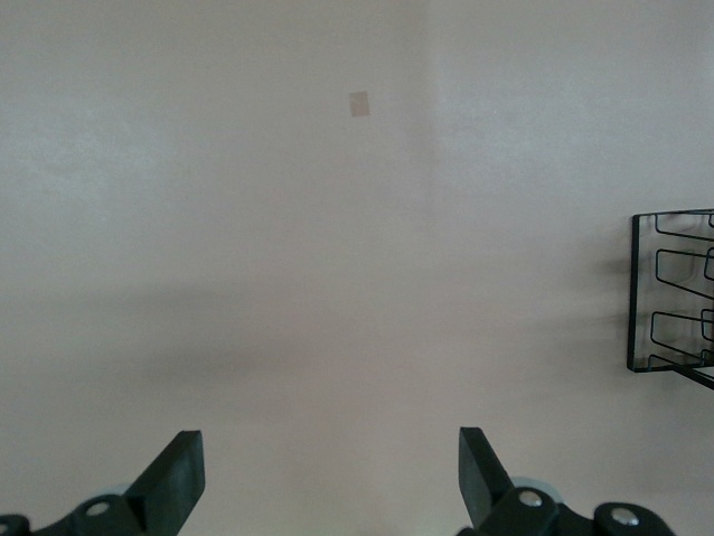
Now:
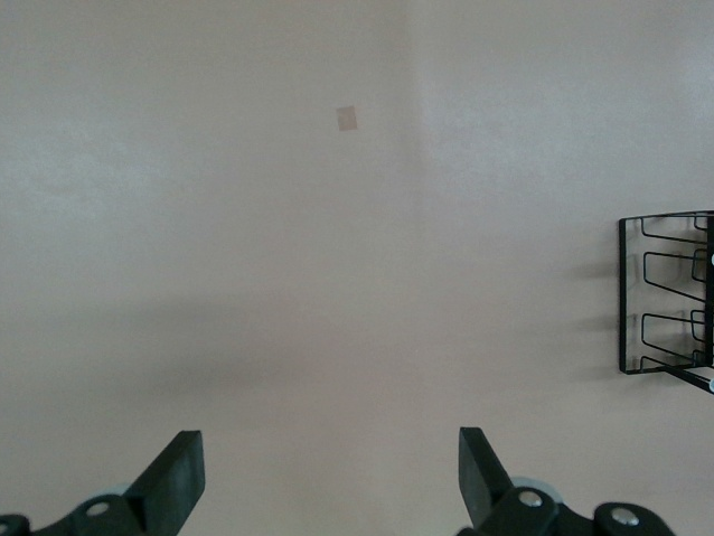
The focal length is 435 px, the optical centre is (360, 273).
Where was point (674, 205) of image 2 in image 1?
[689, 202]
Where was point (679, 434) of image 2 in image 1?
[685, 434]
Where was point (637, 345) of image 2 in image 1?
[646, 343]
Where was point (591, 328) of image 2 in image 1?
[600, 325]
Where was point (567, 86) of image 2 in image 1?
[586, 77]
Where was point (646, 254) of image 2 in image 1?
[659, 251]
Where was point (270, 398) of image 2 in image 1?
[273, 389]
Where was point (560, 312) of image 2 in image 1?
[569, 308]
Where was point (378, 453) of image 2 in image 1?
[382, 446]
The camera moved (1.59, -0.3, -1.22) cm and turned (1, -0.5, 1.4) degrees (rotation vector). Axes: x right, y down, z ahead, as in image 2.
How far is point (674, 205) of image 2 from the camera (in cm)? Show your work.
Same point in image 1: (689, 202)
Lens distortion: small
With the camera's turn undone = (689, 202) rotated by (-1, 0.5, -1.4) degrees = (692, 201)
Shift in x = 692 - 674 = 18 px
Pixels from centre = 692 - 360 = 332 px
Depth = (focal length × move right - pixels from centre × move ahead) / shift = (435 × 1.59 - 332 × (-1.22)) / 18 = (691.65 - (-405.04)) / 18 = 1096.69 / 18 = 60.9 cm
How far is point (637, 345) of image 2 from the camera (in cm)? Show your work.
Same point in image 1: (646, 343)
Lens distortion: small
With the camera's turn undone = (646, 343) rotated by (-1, 0.5, -1.4) degrees = (654, 344)
Shift in x = 654 - 637 = 17 px
Pixels from centre = 654 - 360 = 294 px
Depth = (focal length × move right - pixels from centre × move ahead) / shift = (435 × 1.59 - 294 × (-1.22)) / 17 = (691.65 - (-358.68)) / 17 = 1050.33 / 17 = 61.8 cm
